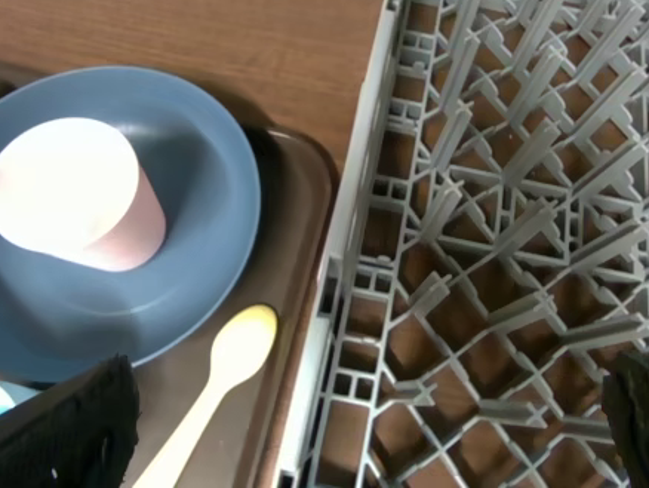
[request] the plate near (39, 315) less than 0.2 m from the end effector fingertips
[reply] No
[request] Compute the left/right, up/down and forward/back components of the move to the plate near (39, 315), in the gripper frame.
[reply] 0.207 m to the left / 0.110 m down / 0.177 m forward
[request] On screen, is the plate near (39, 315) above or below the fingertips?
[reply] Above
